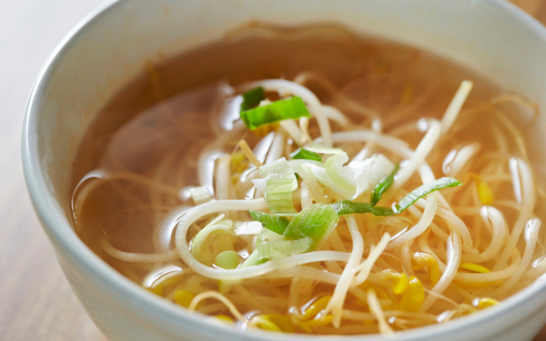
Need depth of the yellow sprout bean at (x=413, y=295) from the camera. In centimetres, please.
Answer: Approx. 16.3 centimetres.
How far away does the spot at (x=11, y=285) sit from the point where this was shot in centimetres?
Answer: Approx. 19.0 centimetres.
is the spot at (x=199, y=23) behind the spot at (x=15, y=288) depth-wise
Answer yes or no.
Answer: Yes.
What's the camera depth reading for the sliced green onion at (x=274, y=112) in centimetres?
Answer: Approx. 19.7 centimetres.
